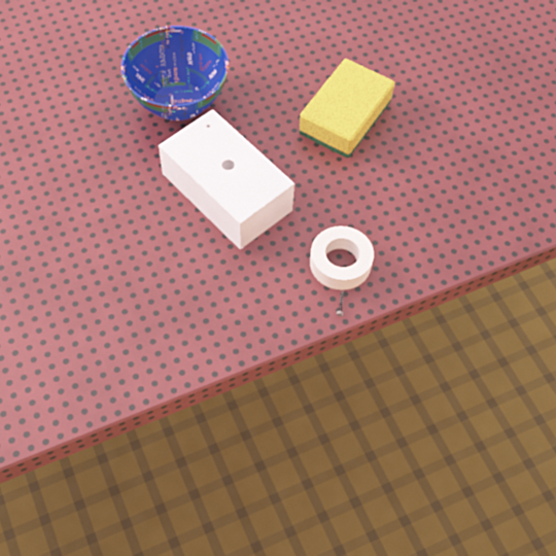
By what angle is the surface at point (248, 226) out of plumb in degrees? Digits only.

0

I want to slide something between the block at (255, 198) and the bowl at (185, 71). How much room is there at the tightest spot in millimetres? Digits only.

10

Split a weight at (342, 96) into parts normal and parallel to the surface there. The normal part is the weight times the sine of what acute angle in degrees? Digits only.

90

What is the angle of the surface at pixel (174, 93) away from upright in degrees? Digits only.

90

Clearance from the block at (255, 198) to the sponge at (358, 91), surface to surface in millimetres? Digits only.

68

